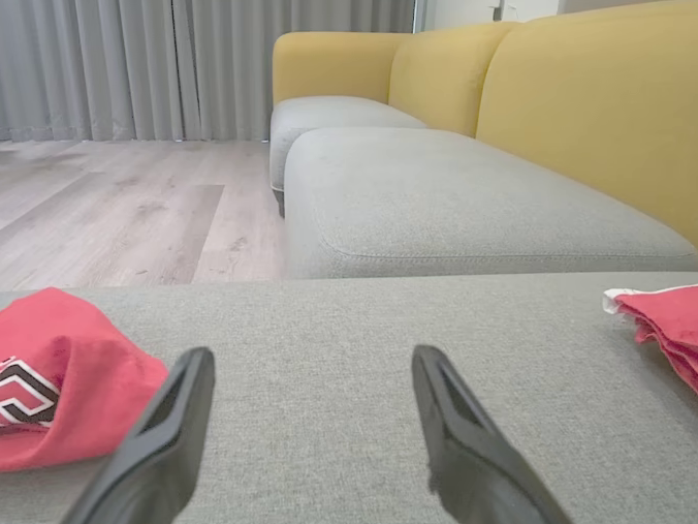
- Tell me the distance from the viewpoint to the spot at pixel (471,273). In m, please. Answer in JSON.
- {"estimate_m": 0.674}
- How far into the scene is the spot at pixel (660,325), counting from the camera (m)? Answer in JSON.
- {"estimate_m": 0.306}
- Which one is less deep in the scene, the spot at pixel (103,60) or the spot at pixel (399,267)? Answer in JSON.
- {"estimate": "spot at pixel (399,267)"}
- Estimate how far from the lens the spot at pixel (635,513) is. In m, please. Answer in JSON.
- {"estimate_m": 0.217}
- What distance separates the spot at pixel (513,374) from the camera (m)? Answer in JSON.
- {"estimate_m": 0.307}
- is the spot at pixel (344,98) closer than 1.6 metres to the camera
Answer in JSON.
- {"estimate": false}
